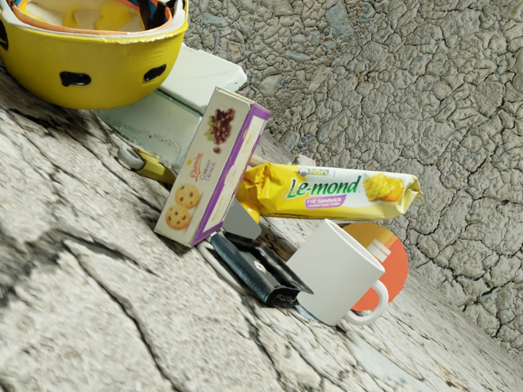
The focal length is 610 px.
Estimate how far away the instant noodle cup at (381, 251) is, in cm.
90.9
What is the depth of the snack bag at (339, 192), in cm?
85.9
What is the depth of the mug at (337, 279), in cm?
72.5
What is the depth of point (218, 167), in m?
0.584
